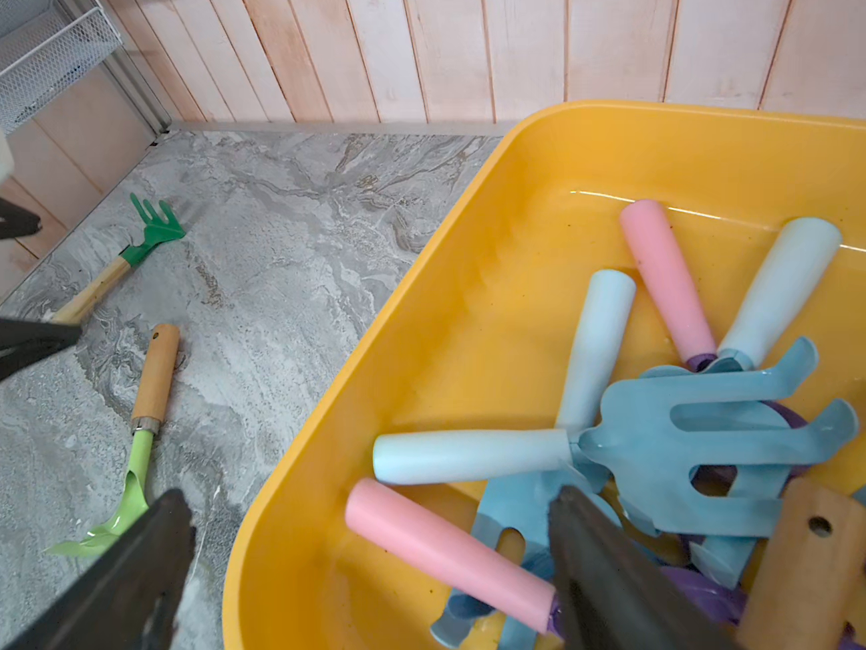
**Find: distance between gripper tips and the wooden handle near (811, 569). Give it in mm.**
approximately 169 mm

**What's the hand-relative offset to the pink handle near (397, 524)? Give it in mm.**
right by 10 mm, then down by 120 mm, then forward by 80 mm

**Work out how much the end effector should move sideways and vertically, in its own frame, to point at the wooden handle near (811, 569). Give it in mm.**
right by 150 mm, then down by 70 mm

